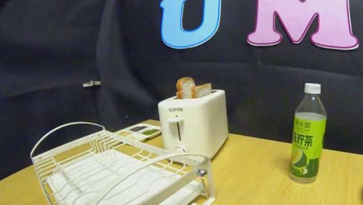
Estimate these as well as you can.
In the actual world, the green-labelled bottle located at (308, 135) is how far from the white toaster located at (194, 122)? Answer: 22.9 cm
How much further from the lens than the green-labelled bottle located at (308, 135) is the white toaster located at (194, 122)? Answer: 14.1 cm
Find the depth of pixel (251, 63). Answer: 62.6 cm
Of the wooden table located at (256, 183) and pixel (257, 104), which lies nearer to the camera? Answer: the wooden table located at (256, 183)
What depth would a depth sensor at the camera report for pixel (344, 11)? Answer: 41.9 cm
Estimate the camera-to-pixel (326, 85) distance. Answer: 48.8 cm
